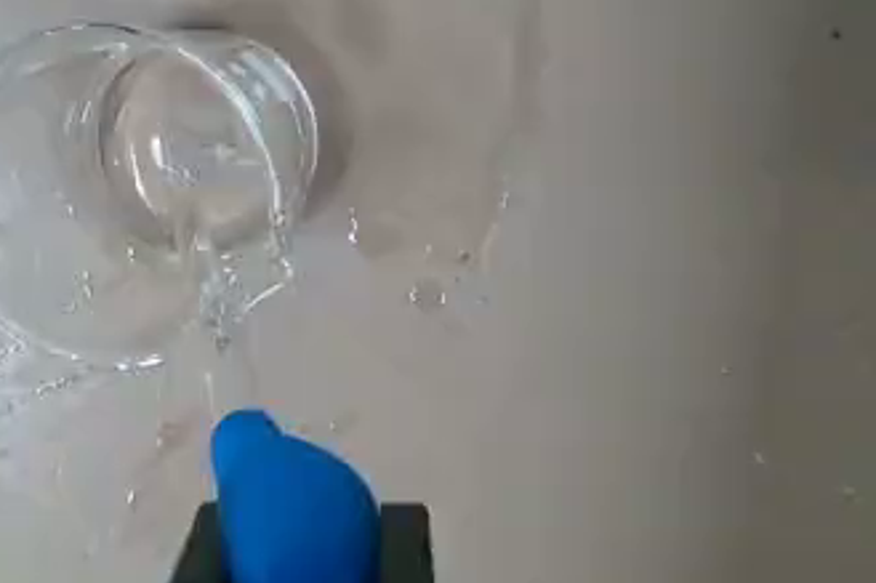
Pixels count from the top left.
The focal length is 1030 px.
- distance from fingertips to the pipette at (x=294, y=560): 26 millimetres
